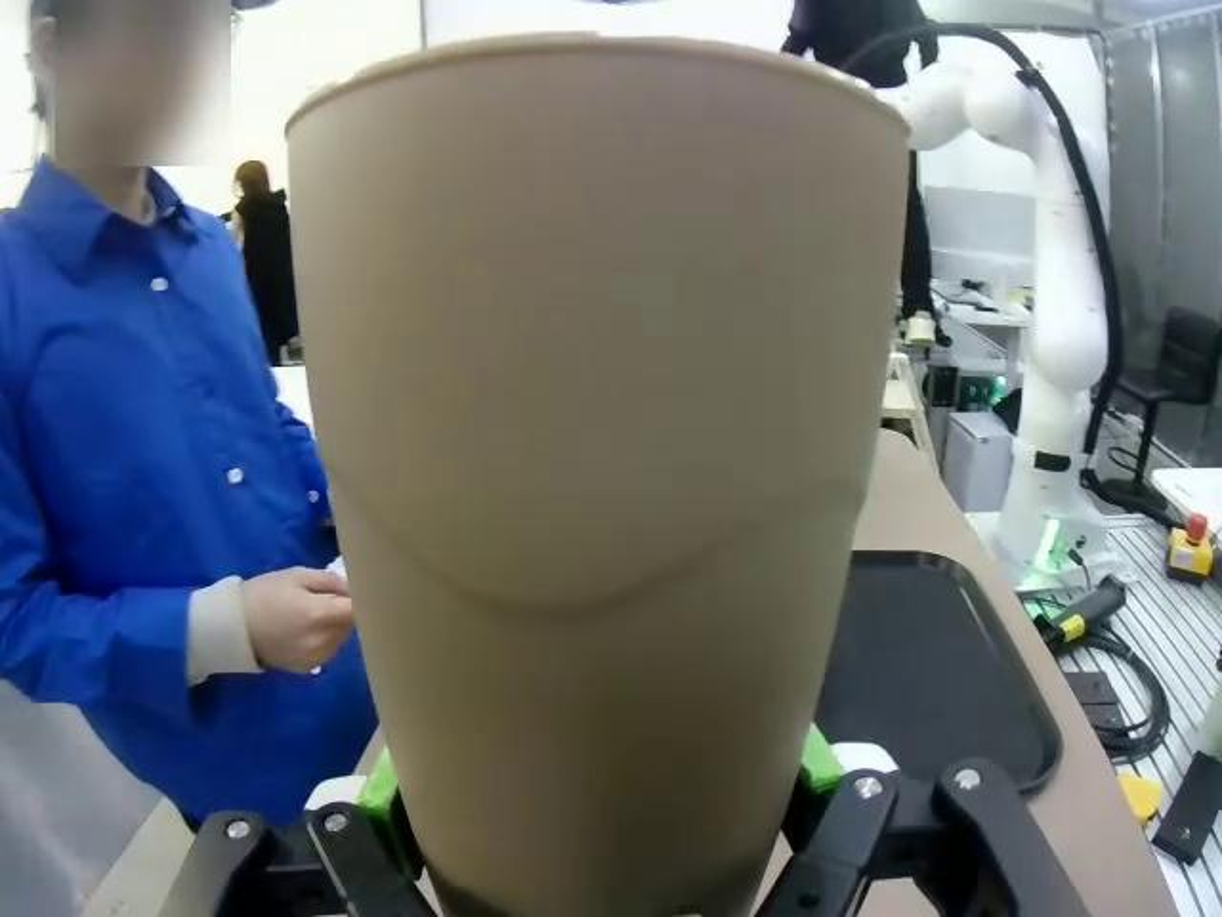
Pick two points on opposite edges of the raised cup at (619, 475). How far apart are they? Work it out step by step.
Real size ~ 6.1 cm
Edges: (329, 475), (869, 475)
Size in the image = 869 - 329 = 540 px
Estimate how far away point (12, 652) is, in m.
0.398
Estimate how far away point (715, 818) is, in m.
0.083
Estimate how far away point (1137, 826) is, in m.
0.338
